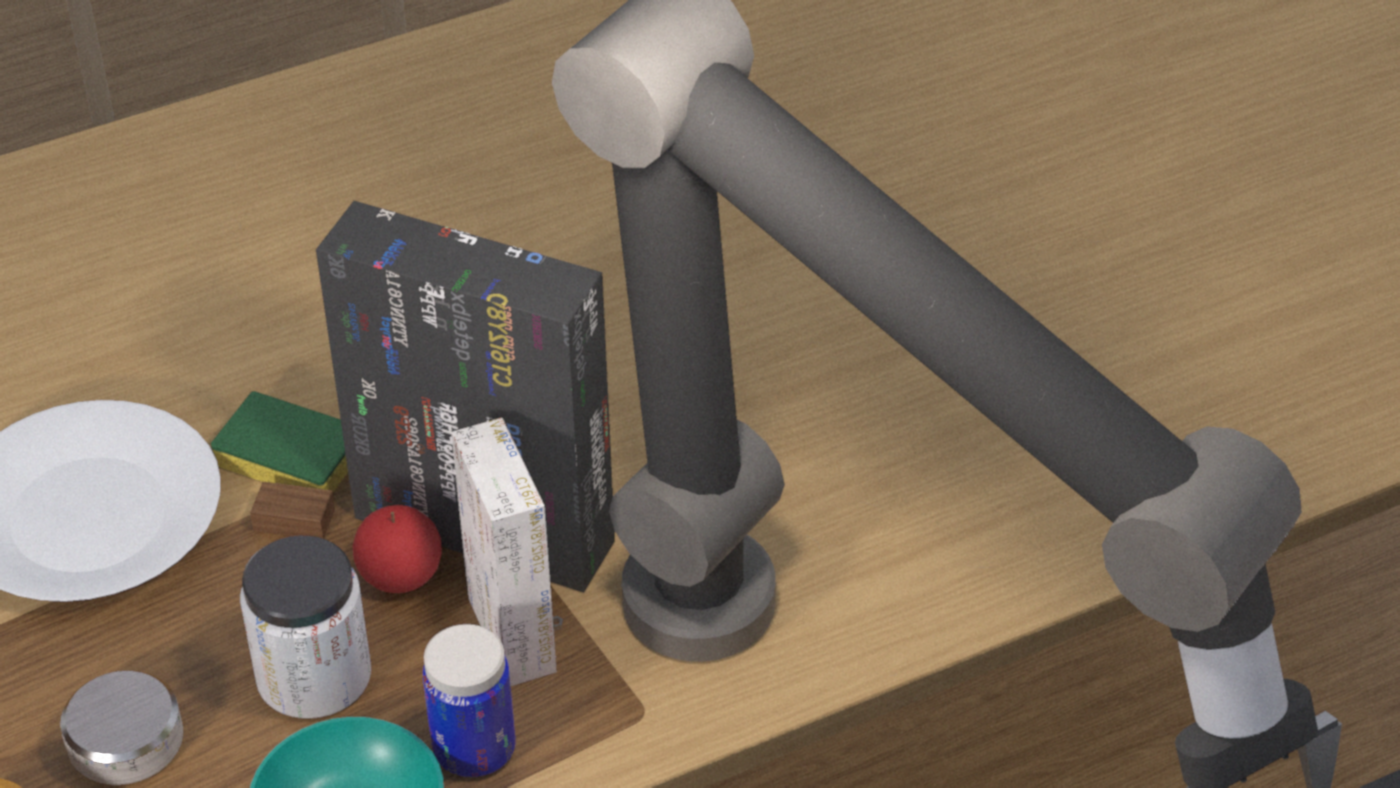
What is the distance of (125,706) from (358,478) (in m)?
0.261

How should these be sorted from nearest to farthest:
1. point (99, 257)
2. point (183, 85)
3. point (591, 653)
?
point (591, 653) < point (99, 257) < point (183, 85)

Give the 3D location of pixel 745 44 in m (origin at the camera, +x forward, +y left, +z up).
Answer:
(1.766, -0.029, 0.224)

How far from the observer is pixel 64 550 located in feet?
7.087

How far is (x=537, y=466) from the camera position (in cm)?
204.5

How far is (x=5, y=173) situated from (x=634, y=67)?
0.972m

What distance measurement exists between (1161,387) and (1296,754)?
0.664 metres

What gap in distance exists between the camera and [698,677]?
207.1cm

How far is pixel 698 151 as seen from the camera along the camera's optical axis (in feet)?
5.713

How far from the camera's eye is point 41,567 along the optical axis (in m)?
2.147

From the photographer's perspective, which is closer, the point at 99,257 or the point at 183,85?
the point at 99,257

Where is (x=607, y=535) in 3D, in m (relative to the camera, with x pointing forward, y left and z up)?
(2.143, 0.072, -0.110)

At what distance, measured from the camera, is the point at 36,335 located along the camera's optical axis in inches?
91.99

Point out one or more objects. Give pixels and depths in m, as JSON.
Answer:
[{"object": "jar", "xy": [305, 626], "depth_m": 1.971}, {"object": "box", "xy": [467, 363], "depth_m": 1.997}]

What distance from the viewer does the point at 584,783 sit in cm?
200.3

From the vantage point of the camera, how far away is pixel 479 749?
197.9cm

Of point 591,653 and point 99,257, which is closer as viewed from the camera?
point 591,653

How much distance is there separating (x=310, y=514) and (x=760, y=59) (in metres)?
0.695
